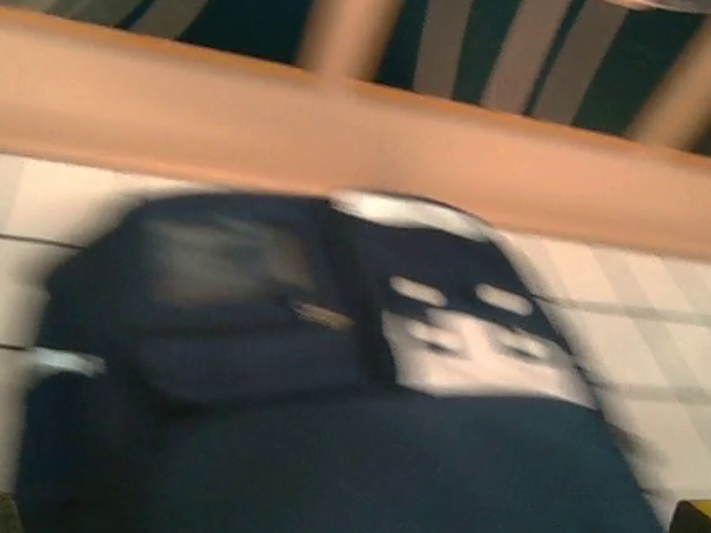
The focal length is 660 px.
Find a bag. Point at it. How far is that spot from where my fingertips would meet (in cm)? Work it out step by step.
Where the fingertips would meet: pixel (343, 531), depth ~ 9.4 cm
Bag: pixel (370, 472), depth ~ 28.7 cm
Ahead = object depth - fingertip depth = 28.7 - 9.4 = 19.3 cm
Right of the fingertips ~ 1.5 cm
Down from the fingertips ~ 4.4 cm
Distance = sqrt(ahead**2 + right**2 + down**2) = sqrt(19.3**2 + 1.5**2 + 4.4**2) = 19.9 cm
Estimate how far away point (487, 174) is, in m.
0.659
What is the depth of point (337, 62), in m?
0.555
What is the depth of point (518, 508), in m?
0.294
